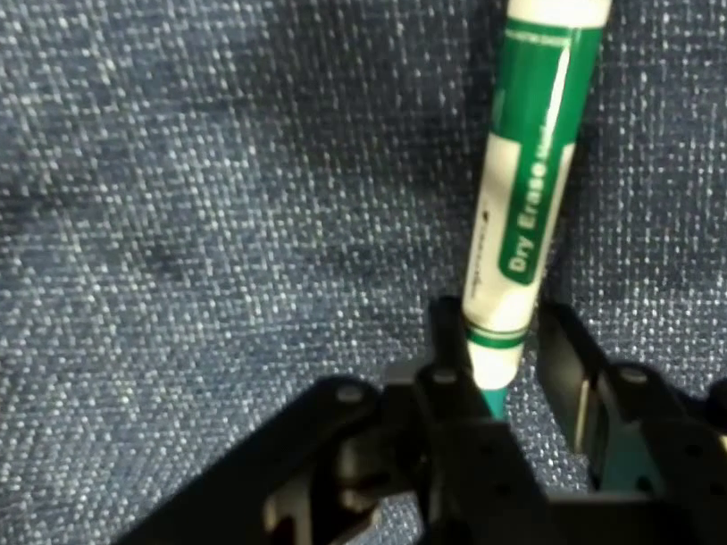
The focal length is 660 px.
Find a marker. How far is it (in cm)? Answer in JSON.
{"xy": [558, 4], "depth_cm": 11.5}
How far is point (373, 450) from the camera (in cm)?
11.8
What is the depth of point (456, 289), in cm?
17.1
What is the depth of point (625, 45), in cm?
14.5
